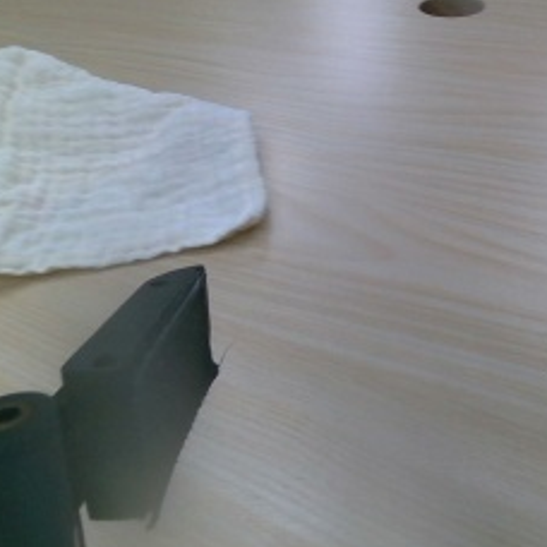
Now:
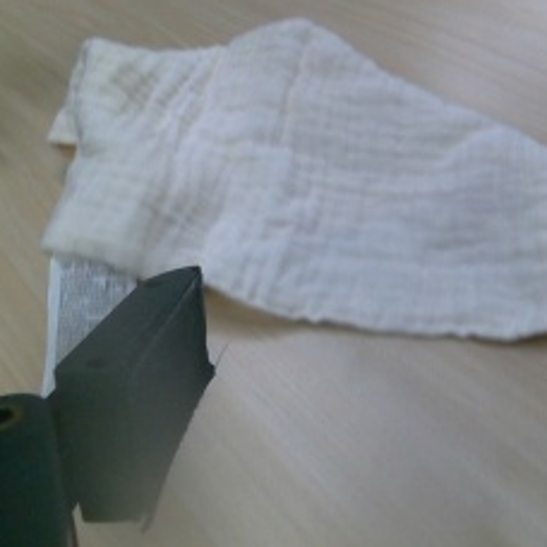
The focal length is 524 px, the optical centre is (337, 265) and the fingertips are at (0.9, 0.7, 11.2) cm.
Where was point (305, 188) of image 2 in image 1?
[29, 176]
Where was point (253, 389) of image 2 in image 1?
out of view
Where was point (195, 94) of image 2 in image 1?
out of view
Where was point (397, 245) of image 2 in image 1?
[118, 202]
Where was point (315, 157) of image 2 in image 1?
[38, 150]
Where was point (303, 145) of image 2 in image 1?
[25, 142]
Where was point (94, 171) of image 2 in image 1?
out of view
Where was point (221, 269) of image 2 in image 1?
out of view
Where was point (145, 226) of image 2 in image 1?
out of view
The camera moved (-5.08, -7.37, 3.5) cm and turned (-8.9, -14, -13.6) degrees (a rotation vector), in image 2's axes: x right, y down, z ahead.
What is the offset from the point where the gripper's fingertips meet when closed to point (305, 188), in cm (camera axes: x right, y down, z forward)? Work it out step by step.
In image 1: (29, 176)
Lens distortion: small
With the camera's turn undone = (29, 176) rotated by (8.9, 14, 13.6) degrees = (208, 50)
Disparity in y = 50 - 188 = -138 px
Pixels from centre = 50 - 265 = -215 px
Depth = (focal length × move down - pixels from centre × move ahead) / disparity = (524 × (-7.37) - (-215) × 3.5) / (-138) = (-3861.88 - (-752.5)) / (-138) = -3109.38 / (-138) = 22.5 cm
Right of the camera = (x - centre x) × depth / focal length = (305 - 337) × 22.5 / 524 = -1.4 cm
Down from the camera = (y - centre y) × depth / focal length = (188 - 265) × 22.5 / 524 = -3.3 cm
From the fingertips = (right, down, depth) - fingertips = (-1.4, -3.3, 22.5) - (0.9, 0.7, 11.2) = (-2.3, -4.0, 11.3) cm
Between the fingers? no
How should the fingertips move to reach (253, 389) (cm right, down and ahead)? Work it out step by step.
In image 1: out of view, so can't triangulate
Depth ≈ 17.6 cm
Right of the camera = (x - centre x) × depth / focal length = (253 - 337) × 17.6 / 524 = -2.8 cm
Down from the camera = (y - centre y) × depth / focal length = (389 - 265) × 17.6 / 524 = 4.2 cm
From the fingertips = (right, down, depth) - fingertips = (-2.8, 4.2, 17.6) - (0.9, 0.7, 11.2) = (-3.7, 3.5, 6.4) cm
Between the fingers? no
